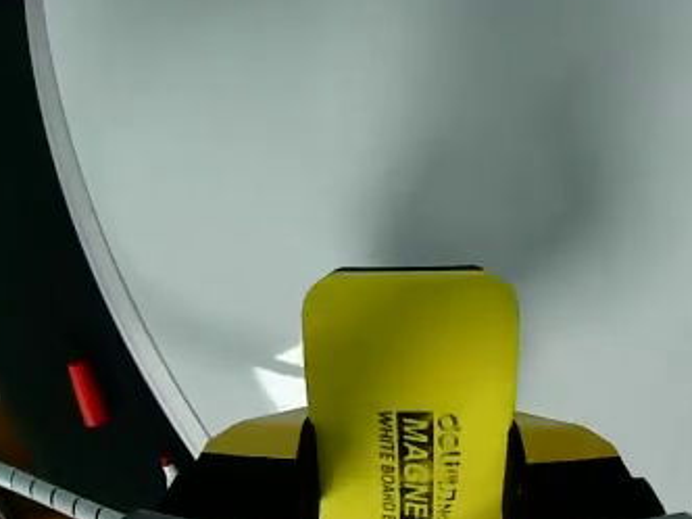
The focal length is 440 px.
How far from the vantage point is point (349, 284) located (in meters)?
0.091

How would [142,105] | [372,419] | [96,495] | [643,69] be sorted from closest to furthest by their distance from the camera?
1. [372,419]
2. [643,69]
3. [142,105]
4. [96,495]

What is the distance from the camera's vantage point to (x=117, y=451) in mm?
227

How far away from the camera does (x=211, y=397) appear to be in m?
0.205

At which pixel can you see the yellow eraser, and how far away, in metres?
(413, 434), 0.087 metres

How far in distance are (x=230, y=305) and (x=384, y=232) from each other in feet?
0.257

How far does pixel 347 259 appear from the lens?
0.187 metres

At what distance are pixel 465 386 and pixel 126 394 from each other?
207mm

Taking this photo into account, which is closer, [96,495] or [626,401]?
[626,401]

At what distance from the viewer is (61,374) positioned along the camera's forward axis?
0.750 ft

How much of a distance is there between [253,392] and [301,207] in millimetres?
90

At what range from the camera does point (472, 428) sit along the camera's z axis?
3.38 inches

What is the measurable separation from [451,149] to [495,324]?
10.9cm

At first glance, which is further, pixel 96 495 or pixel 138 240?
pixel 96 495

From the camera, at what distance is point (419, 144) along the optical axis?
0.178m

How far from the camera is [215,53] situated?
188 mm

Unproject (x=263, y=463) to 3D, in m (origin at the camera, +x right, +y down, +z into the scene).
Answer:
(-0.017, 0.040, 0.080)

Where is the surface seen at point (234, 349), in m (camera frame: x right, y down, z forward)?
(-0.053, 0.042, 0.200)
